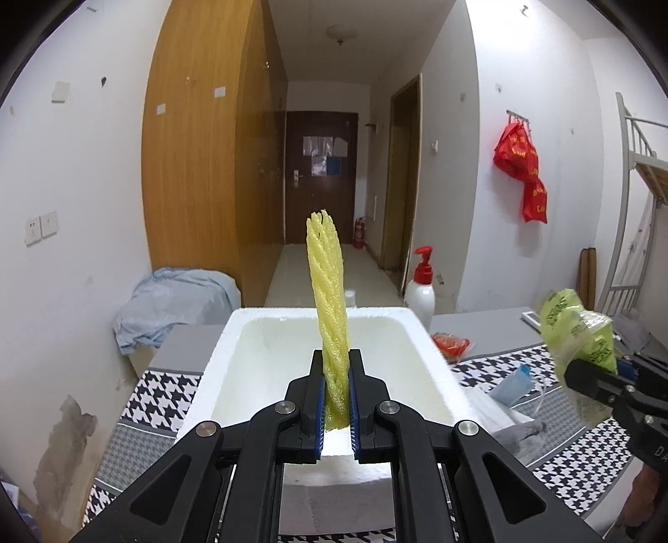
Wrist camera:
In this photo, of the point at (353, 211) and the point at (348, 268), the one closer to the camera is the point at (348, 268).
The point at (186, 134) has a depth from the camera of 3 feet.
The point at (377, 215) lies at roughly 10 feet from the camera.
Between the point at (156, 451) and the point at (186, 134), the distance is 5 feet.
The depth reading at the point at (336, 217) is 12 feet.
